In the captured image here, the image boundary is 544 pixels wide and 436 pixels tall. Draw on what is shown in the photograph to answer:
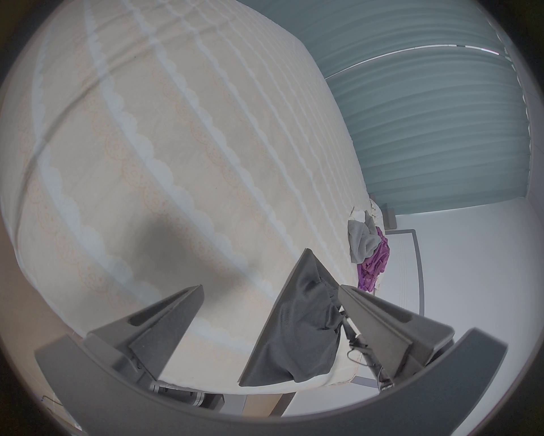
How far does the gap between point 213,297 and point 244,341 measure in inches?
2.99

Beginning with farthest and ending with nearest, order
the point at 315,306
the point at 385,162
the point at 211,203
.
1. the point at 385,162
2. the point at 315,306
3. the point at 211,203

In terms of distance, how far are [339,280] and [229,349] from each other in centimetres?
36.1

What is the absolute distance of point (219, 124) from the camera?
0.490ft

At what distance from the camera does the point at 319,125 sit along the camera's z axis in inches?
16.13

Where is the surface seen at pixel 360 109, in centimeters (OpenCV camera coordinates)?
(81.2, -99.2, 102.6)

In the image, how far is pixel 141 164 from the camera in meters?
0.091

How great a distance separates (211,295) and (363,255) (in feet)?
1.757

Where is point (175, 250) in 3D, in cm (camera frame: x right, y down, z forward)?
(-8.0, 2.6, 10.7)

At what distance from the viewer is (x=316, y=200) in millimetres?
310

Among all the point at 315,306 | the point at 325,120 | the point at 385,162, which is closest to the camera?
the point at 315,306

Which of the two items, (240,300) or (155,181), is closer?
(155,181)

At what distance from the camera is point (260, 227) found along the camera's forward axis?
183 millimetres

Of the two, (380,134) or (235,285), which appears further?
(380,134)

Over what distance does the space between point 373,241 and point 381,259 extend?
10.4 centimetres

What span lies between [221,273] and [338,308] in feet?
1.143

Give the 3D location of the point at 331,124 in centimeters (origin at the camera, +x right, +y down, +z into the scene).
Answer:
(26.4, -41.4, 55.1)

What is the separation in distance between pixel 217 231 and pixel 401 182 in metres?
1.878

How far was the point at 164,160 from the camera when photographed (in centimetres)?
10.5

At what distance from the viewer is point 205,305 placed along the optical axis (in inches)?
4.69

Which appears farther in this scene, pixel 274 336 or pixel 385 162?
pixel 385 162

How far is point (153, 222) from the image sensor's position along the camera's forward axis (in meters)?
0.096

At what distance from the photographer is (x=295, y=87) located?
1.057 ft
